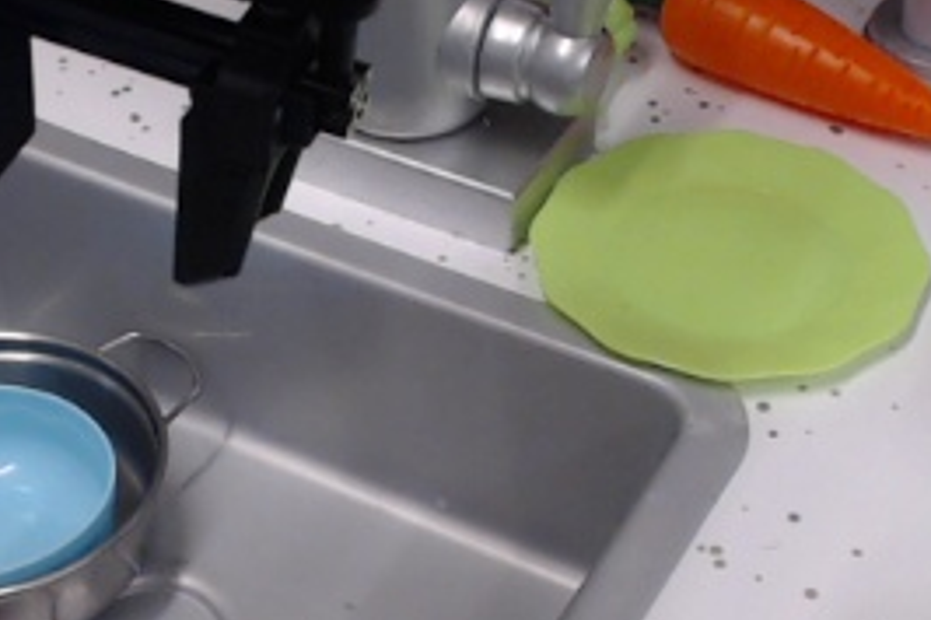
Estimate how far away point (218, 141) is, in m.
0.366
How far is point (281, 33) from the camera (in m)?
0.358
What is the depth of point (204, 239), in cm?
38.5
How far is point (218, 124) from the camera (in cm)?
36.4
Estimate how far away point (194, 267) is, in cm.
39.2
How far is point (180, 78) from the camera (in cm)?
37.2
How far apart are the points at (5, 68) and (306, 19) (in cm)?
7.3
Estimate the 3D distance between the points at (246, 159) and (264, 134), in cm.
0.6
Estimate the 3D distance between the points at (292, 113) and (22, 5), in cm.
5.2
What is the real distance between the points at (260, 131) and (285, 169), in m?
0.035
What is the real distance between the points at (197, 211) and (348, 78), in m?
0.038
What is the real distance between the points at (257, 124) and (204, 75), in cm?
1.2
